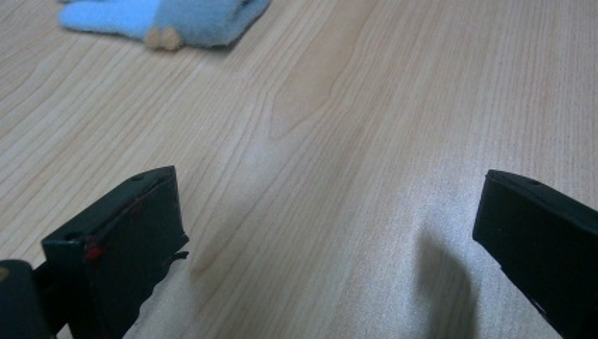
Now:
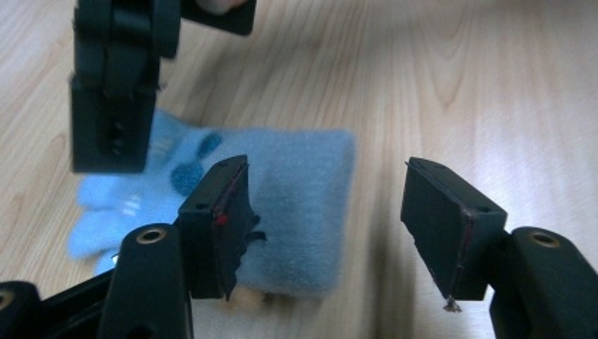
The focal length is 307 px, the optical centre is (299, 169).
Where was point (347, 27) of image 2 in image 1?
out of view
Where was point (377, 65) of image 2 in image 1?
out of view
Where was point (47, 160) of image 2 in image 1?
out of view
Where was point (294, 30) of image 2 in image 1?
out of view
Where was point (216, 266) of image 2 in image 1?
on the gripper
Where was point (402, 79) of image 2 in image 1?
out of view
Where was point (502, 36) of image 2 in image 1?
out of view
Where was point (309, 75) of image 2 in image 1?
out of view
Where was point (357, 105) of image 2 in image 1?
out of view
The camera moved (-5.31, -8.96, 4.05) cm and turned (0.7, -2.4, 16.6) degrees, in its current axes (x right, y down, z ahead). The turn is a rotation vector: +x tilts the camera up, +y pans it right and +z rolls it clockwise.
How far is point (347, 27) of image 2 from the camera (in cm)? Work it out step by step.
Same point in image 1: out of view, so can't triangulate
Estimated depth ≈ 18.4 cm
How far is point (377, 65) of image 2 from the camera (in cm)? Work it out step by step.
Same point in image 1: out of view, so can't triangulate
Estimated depth ≈ 16.5 cm
